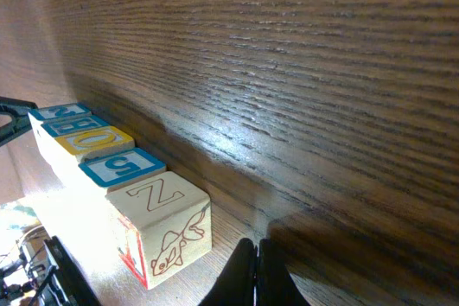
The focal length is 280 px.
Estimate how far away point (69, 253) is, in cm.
45.8
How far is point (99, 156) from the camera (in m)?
0.135
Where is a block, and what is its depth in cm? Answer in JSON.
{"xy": [162, 207], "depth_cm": 10.4}
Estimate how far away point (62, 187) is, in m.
0.335
